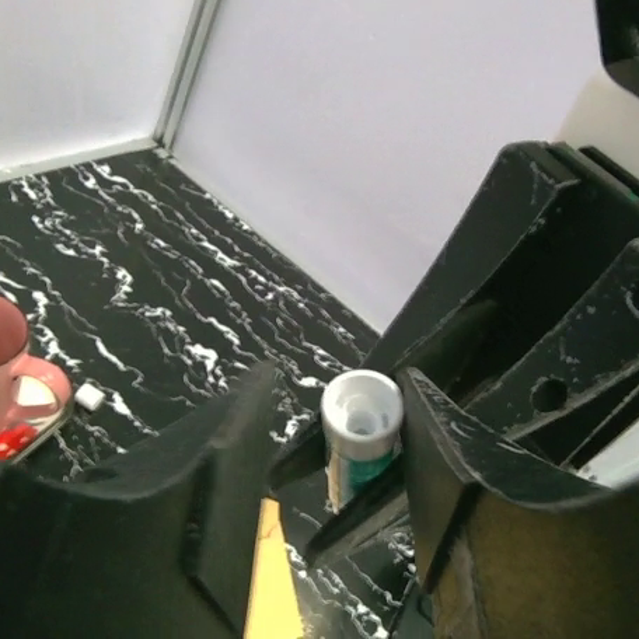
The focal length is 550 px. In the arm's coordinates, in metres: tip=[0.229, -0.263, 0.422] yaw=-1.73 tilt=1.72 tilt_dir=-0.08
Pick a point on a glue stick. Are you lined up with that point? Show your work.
Glue stick: pixel (360, 412)
Spot straight below the gripper: (303, 424)
Error right in the image: about 0.003 m
Error up in the image: about -0.017 m, after correcting for the viewing angle (in raw pixels, the point is above the landing spot)
Image right, in the arm's axes = (cos(yaw), sin(yaw)) = (cos(-1.73), sin(-1.73)) = (-0.159, -0.987)
Image up, in the arm's axes = (-sin(yaw), cos(yaw)) = (0.987, -0.159)
Move = error right * image right + error up * image up = 0.003 * (-0.159, -0.987) + (-0.017) * (0.987, -0.159) = (-0.017, 0.000) m
Target = tip + move = (0.229, -0.263) + (-0.017, 0.000) = (0.212, -0.263) m
Distance to move = sqrt((-0.017)^2 + 0.000^2) = 0.017 m
Lined up (within 0.02 m)? 0.017 < 0.02, so yes
